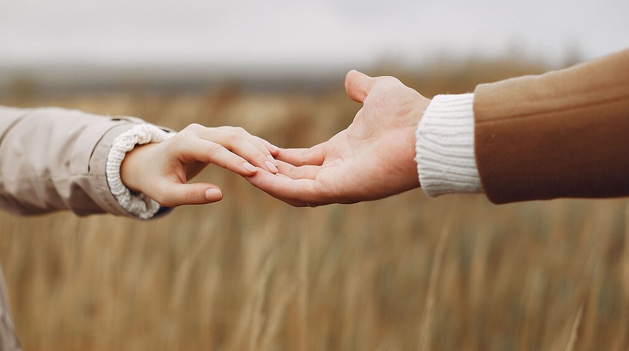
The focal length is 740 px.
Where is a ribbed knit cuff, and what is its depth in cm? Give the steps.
Pixel: (448, 146)
Edges: (446, 192), (448, 96)
Span in pixels = sqrt((448 - 446)**2 + (192 - 96)**2) = 96 px
True span ~ 9.8 cm
Distance = focal length * true span / span in pixels = 740 * 9.8 / 96 = 75.5 cm
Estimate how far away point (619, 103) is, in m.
0.668
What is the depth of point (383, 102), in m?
0.835
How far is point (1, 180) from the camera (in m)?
0.920
